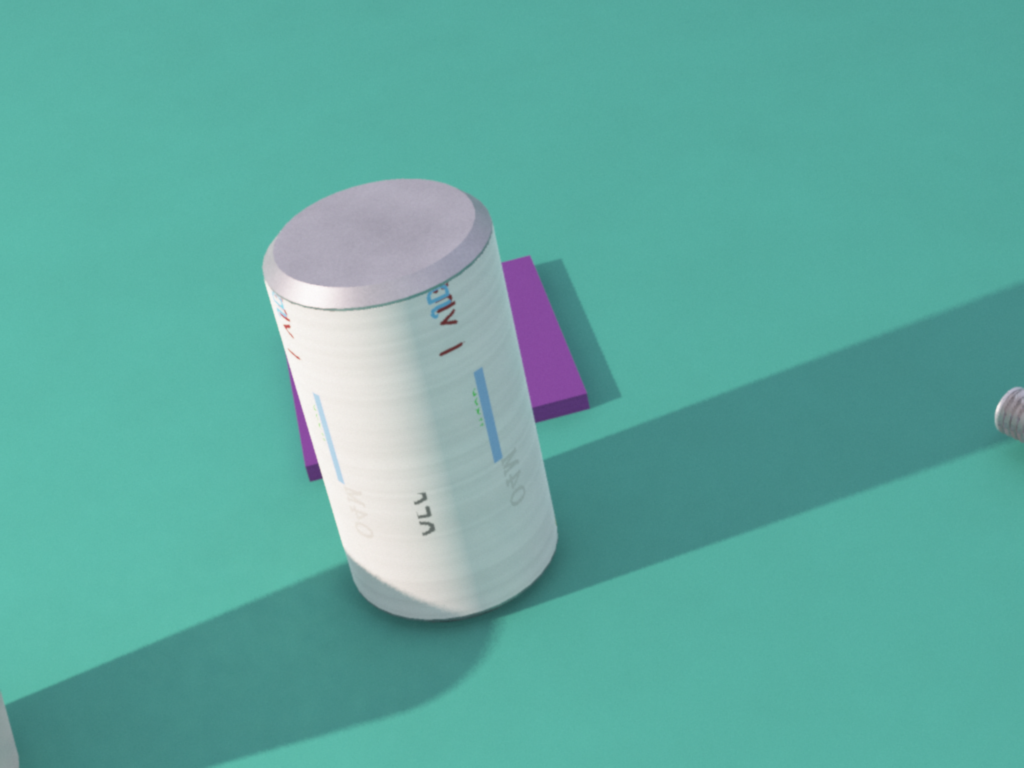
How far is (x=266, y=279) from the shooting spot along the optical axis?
0.529 meters

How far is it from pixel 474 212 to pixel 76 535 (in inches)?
8.13

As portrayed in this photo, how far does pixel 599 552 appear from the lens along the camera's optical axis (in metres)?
0.592

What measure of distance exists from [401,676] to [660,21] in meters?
0.439

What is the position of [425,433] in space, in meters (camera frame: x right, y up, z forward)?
(-0.024, -0.014, 0.533)

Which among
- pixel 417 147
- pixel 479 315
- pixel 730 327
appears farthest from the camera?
pixel 417 147

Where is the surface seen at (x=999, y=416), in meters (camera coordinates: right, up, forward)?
(0.151, -0.010, 0.589)

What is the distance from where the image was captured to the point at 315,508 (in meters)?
0.637

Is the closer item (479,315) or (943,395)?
(479,315)

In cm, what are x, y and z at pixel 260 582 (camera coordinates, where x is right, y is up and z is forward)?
(-8.1, -6.4, 61.0)

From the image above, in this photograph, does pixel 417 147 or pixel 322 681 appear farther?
pixel 417 147

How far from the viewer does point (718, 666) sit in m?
0.542

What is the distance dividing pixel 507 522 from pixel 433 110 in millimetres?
349

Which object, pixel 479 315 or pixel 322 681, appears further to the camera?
pixel 322 681

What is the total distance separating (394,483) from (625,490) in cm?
10.1

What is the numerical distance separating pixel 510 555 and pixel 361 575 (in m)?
0.047

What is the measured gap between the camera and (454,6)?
0.959 meters

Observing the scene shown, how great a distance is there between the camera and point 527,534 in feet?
1.870

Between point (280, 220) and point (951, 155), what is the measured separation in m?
0.279

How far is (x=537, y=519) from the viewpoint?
574mm

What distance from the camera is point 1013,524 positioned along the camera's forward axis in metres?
0.569

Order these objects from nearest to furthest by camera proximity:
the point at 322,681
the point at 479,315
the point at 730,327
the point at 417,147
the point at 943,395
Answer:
the point at 479,315 < the point at 322,681 < the point at 943,395 < the point at 730,327 < the point at 417,147

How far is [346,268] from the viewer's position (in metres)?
0.518
